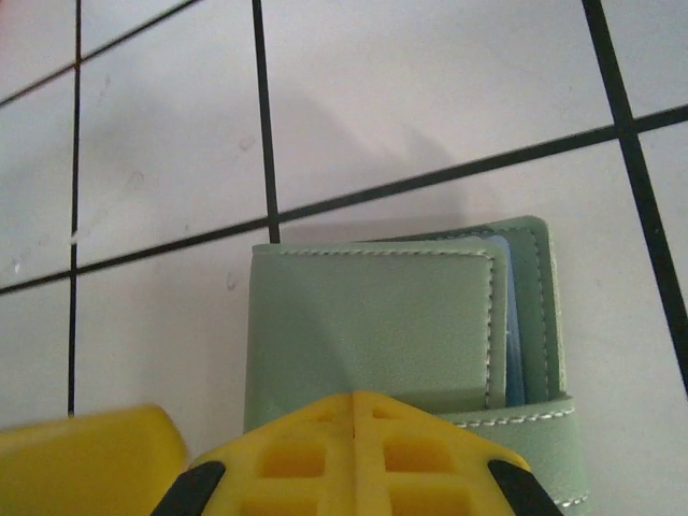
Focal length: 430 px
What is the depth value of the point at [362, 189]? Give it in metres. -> 0.127m
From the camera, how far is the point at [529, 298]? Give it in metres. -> 0.093m
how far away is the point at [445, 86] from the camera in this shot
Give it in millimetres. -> 120mm
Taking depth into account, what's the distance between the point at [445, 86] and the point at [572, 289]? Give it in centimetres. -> 6.5cm
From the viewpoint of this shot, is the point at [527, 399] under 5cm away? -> No
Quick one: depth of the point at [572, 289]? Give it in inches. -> 3.9in
